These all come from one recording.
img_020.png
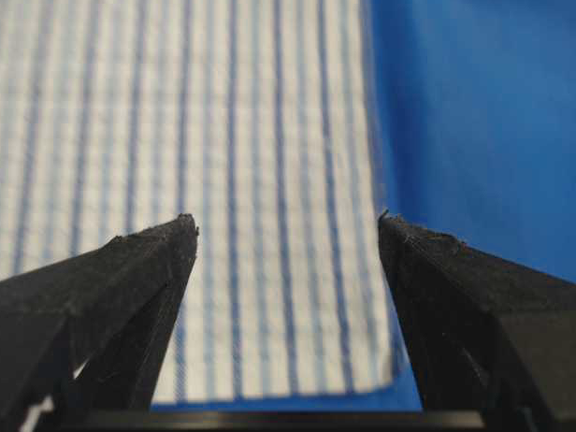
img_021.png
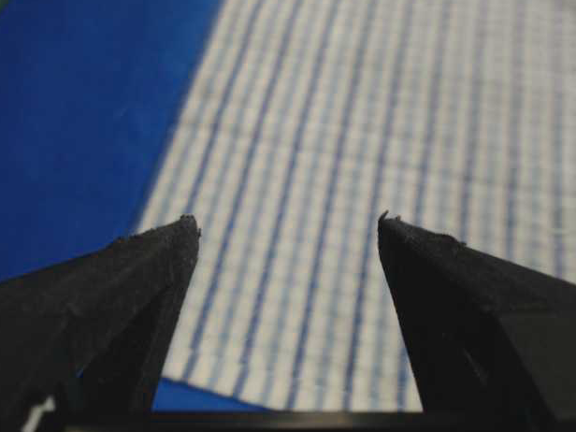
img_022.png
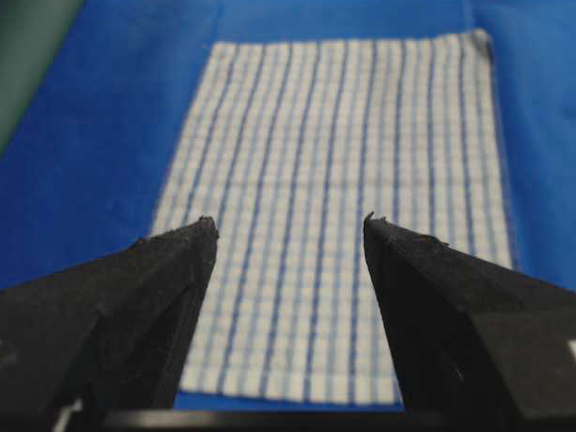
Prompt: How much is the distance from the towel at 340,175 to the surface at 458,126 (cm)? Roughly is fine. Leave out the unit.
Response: 11

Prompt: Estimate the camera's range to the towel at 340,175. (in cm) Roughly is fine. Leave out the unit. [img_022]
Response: 48

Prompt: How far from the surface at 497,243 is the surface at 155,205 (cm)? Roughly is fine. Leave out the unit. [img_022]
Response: 26

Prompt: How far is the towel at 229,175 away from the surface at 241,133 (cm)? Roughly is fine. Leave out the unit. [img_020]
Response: 3

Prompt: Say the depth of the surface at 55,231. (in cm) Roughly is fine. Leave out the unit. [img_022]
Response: 48

